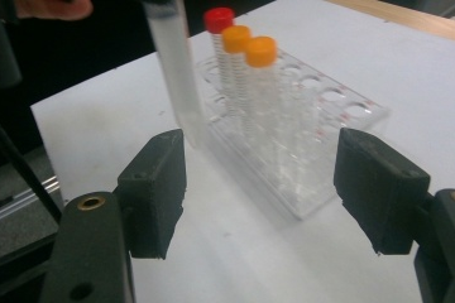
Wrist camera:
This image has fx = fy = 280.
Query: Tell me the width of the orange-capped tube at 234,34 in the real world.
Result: 2.0cm
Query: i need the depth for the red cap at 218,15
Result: It's about 19.6cm away.
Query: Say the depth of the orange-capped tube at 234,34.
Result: Maybe 18.5cm.
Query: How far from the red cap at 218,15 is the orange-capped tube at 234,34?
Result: It comes to 2.4cm.
